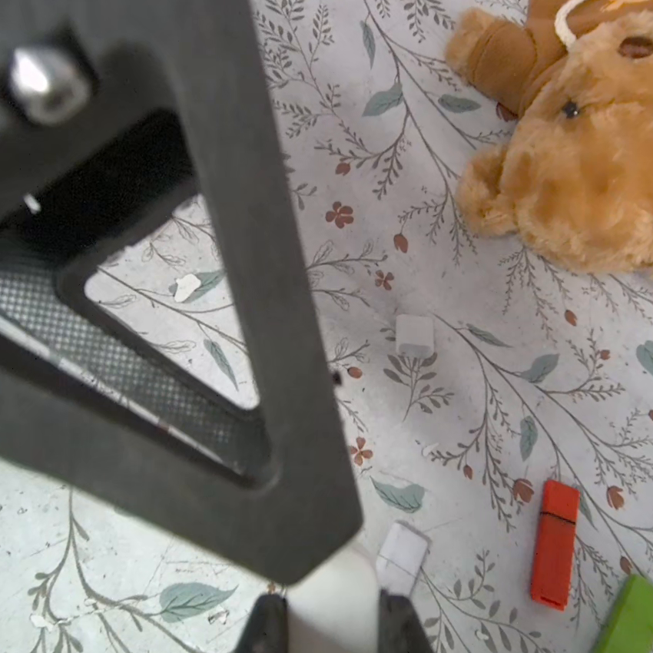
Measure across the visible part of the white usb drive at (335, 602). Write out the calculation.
Real size ≈ 1.6 cm
Edge pixels: (289, 605), (377, 600)
Size in pixels = √((377 - 289)² + (605 - 600)²) = 88 px
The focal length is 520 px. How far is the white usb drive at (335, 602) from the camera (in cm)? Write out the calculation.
Depth = focal length · real size / size in pixels = 520 · 1.6 / 88 = 9.5 cm
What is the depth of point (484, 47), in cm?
33.6
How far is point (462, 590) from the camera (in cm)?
24.6
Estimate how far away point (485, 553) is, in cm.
25.4
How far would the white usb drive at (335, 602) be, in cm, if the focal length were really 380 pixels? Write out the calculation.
Depth = focal length · real size / size in pixels = 380 · 1.6 / 88 = 6.9 cm
